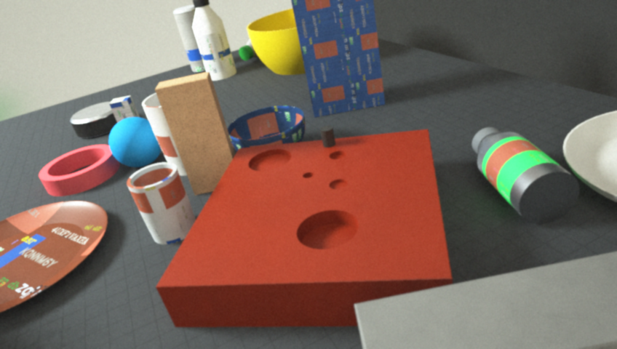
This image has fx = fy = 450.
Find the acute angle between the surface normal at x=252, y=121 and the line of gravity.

82°

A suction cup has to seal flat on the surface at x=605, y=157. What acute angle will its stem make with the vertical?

0°

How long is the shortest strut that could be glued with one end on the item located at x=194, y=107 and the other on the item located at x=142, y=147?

10 centimeters

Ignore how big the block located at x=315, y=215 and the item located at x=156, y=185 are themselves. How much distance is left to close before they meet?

3 centimeters

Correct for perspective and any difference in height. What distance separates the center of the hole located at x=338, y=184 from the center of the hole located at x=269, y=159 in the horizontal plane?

10 centimeters

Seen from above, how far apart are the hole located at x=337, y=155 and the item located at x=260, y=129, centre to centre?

13 centimeters

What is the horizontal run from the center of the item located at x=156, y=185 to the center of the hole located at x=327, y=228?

19 centimeters

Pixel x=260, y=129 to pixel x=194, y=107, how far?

14 centimeters

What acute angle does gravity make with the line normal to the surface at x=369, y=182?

0°

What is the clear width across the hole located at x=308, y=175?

1 centimeter

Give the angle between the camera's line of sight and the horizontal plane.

29°

